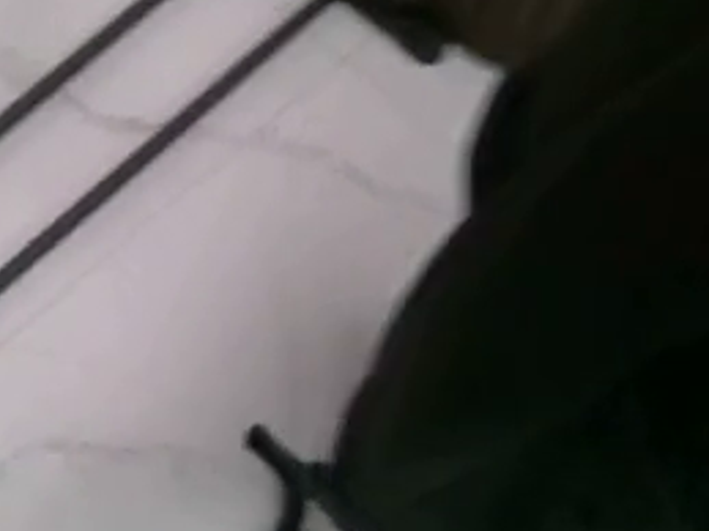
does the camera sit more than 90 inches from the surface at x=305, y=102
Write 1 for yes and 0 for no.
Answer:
0
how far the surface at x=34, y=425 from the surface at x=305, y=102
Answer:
17.4 inches
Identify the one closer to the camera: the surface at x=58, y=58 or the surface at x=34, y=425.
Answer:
The surface at x=34, y=425
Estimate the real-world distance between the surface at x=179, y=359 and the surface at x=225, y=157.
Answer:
8.9 inches
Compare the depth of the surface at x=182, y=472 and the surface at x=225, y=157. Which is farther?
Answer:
The surface at x=225, y=157
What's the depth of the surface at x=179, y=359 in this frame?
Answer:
33.7 inches
